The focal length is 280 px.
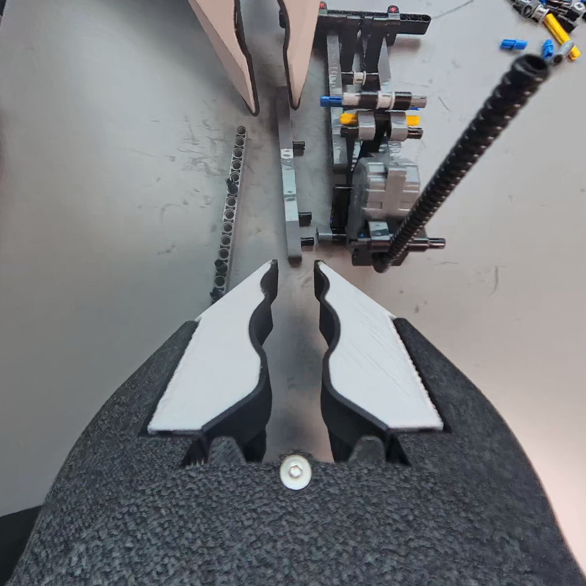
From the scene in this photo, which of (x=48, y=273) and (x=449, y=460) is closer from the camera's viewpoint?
(x=449, y=460)

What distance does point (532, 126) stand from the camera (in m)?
0.19

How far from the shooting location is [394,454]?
0.06m

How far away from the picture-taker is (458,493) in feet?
0.16

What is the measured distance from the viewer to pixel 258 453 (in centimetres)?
14.6

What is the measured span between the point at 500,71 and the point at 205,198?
0.23m

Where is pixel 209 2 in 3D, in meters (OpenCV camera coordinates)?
(-0.041, -0.142, 0.137)

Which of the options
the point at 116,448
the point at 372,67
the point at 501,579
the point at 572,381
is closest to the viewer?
the point at 501,579

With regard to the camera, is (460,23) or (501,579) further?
(460,23)

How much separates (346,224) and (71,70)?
20.9 cm

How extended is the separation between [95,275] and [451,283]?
0.21 m

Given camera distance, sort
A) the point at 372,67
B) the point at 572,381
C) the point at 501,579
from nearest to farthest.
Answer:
the point at 501,579
the point at 572,381
the point at 372,67

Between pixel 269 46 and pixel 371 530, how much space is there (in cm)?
26.0

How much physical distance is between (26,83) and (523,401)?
360 mm

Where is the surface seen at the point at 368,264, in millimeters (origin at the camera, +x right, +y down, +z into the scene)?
(38, -15, 139)

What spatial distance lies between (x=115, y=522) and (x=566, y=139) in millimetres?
293

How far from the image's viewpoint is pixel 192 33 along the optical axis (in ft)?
0.64

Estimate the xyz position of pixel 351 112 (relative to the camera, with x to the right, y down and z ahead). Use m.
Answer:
(0.029, -0.090, 0.137)

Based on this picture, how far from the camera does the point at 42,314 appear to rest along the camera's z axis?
157 mm

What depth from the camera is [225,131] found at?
182 mm

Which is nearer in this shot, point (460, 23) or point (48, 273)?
point (48, 273)

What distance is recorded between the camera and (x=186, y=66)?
0.19m

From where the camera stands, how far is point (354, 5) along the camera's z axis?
204mm
